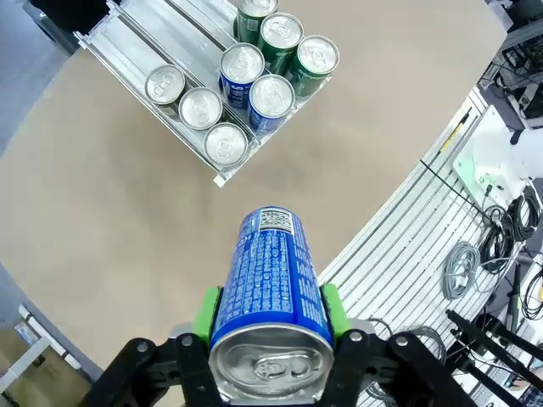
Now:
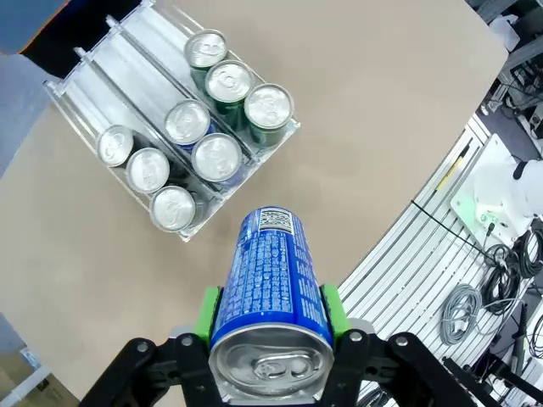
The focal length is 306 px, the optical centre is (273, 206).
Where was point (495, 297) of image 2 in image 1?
[491, 256]
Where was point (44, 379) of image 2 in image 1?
[40, 355]
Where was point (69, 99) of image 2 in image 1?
[96, 49]
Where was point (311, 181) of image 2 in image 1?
[338, 131]
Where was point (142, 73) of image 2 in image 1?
[176, 25]
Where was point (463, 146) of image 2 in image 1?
[463, 113]
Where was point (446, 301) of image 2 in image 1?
[448, 256]
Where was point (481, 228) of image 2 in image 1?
[479, 189]
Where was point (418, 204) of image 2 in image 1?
[425, 163]
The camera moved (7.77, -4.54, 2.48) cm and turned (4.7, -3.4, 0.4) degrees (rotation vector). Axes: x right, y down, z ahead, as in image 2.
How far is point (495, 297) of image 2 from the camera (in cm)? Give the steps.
In image 1: (491, 256)
Lens distortion: too large to triangulate
Estimated depth ≈ 62.2 cm
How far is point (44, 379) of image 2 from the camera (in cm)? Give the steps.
In image 1: (40, 355)
Lens distortion: too large to triangulate
Estimated depth ≈ 115.9 cm
